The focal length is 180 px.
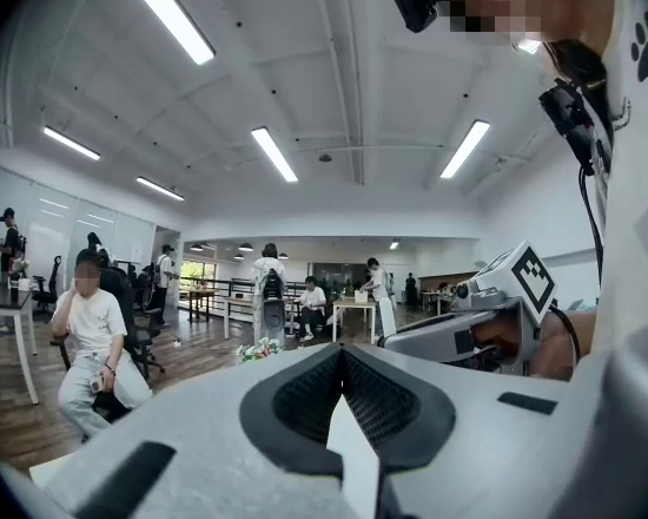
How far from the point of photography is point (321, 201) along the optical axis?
3.996 meters

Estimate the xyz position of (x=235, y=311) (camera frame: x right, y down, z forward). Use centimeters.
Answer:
(-219.0, 128.2, 409.2)

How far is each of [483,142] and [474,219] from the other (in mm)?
1835

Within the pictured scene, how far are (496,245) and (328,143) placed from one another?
3813 millimetres

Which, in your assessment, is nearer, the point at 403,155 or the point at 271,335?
the point at 271,335

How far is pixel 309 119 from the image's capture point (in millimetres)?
2399

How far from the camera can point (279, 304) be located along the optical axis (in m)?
2.311

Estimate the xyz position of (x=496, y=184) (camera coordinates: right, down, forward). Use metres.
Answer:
(3.393, -1.500, 2.452)

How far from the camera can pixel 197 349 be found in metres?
2.226

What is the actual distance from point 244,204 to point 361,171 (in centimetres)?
303.7

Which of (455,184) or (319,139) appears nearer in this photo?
(319,139)

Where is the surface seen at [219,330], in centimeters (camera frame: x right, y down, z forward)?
(-213.7, 144.6, 326.1)

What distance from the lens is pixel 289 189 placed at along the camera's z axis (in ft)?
13.685

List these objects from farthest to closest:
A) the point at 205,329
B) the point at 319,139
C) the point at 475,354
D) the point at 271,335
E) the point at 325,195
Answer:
the point at 325,195
the point at 205,329
the point at 319,139
the point at 271,335
the point at 475,354

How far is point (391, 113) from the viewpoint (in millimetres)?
1993

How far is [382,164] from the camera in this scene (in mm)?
3187

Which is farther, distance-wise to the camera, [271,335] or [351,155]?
[351,155]

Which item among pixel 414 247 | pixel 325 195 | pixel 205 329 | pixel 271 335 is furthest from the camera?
pixel 414 247

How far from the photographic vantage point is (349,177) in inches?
152.51

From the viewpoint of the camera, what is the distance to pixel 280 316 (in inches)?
90.86

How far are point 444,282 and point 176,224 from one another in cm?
770.1

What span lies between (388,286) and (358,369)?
11.208 feet

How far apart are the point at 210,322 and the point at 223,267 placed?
1.751m
